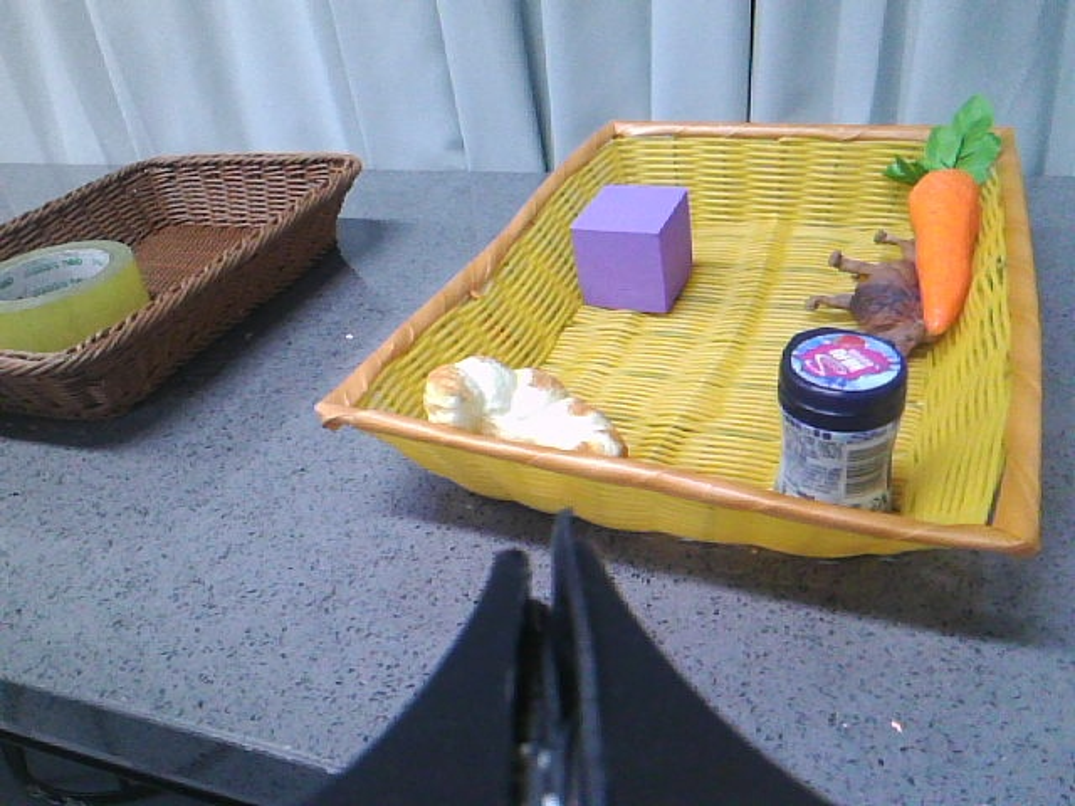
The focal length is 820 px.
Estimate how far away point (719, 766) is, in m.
0.065
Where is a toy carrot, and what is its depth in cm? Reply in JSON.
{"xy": [944, 235], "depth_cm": 46.9}
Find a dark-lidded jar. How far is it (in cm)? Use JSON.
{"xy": [840, 418], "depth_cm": 31.9}
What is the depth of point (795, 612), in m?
0.337
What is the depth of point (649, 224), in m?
0.508
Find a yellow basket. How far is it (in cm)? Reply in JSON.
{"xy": [486, 455], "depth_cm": 34.6}
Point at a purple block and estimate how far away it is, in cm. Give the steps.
Pixel: (630, 245)
Opposite edges: (631, 185), (631, 309)
Apparent span = 309 - 185 = 124 px
Actual span: about 8.3 cm
Distance = focal length * actual span / apparent span = 820 * 8.3 / 124 = 54.9 cm
